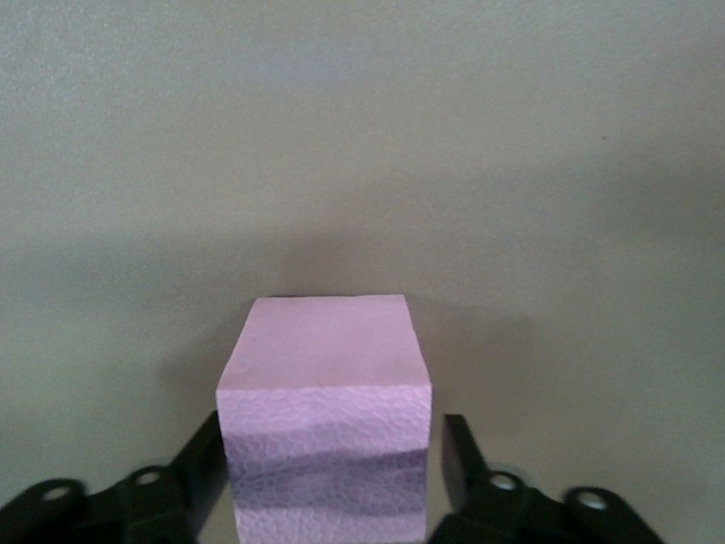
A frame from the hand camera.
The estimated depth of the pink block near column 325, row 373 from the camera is 12.2cm.
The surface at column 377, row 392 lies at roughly 11.6cm from the camera.
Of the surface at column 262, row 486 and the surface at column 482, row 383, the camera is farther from the surface at column 482, row 383.
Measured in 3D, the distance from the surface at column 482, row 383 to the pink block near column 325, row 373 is 10.0cm.
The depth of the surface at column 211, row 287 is 17.7cm.
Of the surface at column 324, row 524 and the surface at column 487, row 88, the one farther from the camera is the surface at column 487, row 88.
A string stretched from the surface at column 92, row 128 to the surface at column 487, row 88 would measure 14.1cm.
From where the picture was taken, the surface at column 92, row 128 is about 15.5cm away.
